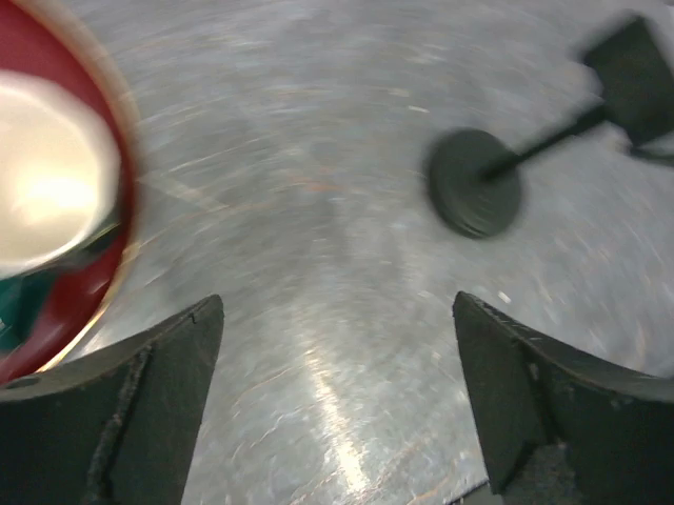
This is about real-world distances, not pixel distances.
Distance from the point at [59, 79] to the point at [93, 192]? -> 159mm.
i need the depth for the point at [59, 79] -> 282mm.
Depth reading at the point at [250, 428]? -> 305mm.
Quick one: depth of the point at [38, 31]? -> 282mm.
